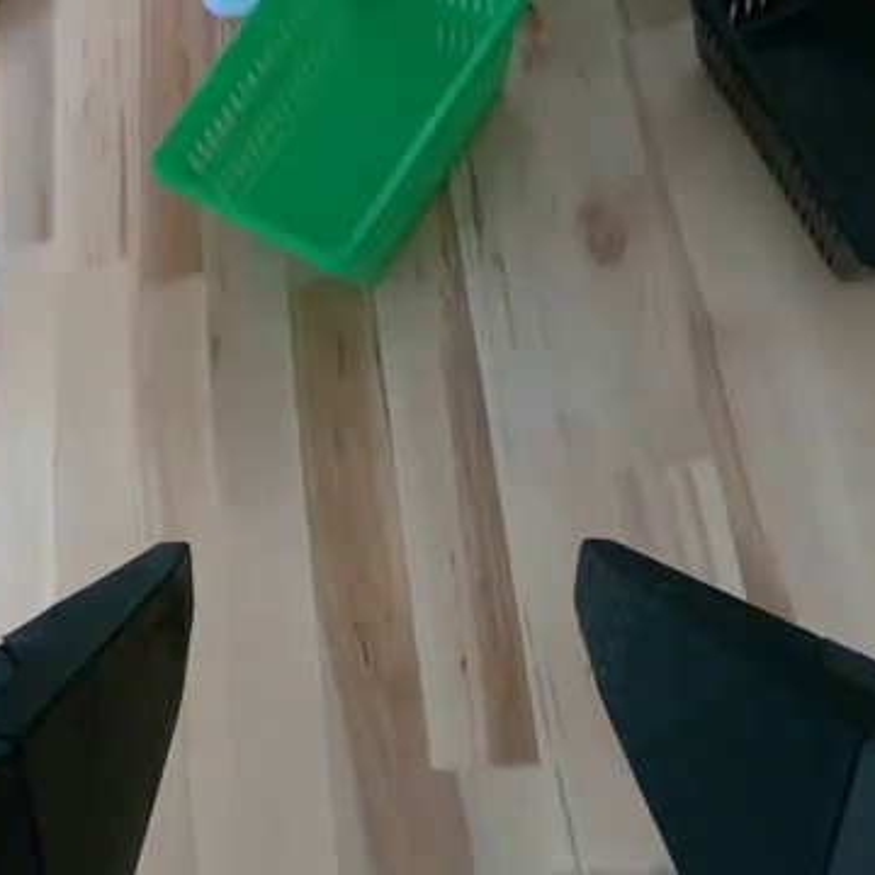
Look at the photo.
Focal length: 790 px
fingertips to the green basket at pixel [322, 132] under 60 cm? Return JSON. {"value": true}
